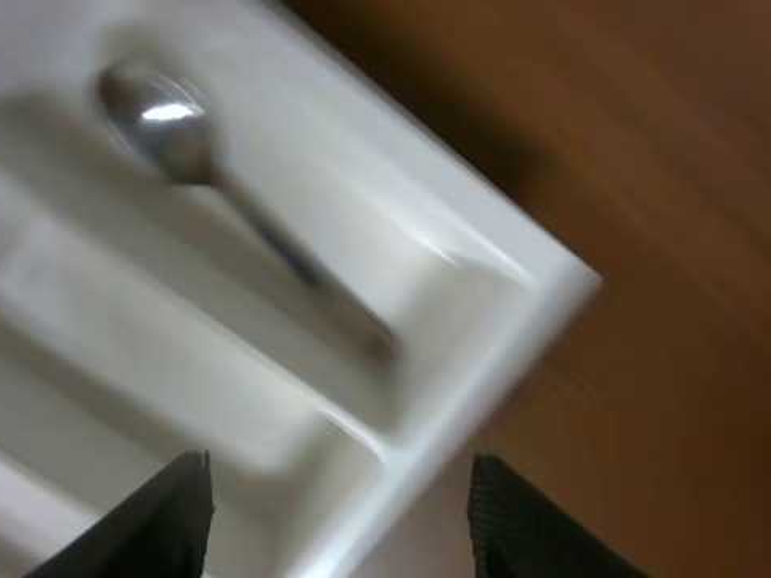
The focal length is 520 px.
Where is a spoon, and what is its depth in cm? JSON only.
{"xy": [158, 114], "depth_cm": 24.7}
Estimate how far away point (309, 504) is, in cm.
26.6
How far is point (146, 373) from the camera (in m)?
0.27
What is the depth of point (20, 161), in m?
0.23
